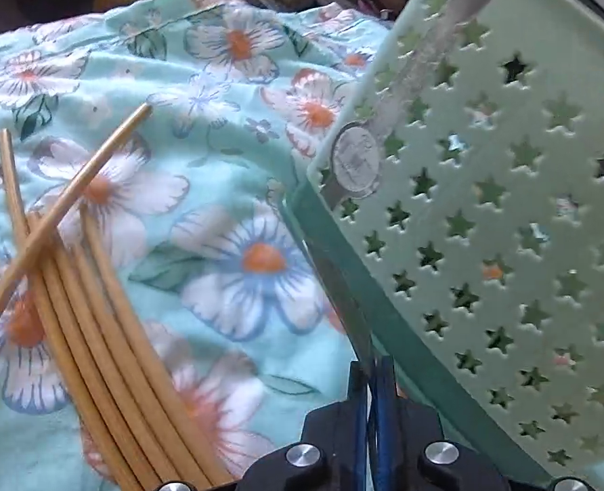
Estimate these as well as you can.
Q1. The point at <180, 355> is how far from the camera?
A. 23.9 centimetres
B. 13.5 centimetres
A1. B. 13.5 centimetres

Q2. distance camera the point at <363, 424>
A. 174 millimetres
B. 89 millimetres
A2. B. 89 millimetres

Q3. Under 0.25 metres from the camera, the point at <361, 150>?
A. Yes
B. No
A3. A. Yes

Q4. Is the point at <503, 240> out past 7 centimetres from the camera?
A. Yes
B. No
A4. A. Yes

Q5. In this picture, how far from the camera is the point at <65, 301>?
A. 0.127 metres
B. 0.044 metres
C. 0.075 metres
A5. A. 0.127 metres

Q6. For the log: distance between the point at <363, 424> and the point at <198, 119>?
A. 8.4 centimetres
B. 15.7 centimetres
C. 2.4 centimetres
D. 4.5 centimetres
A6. B. 15.7 centimetres

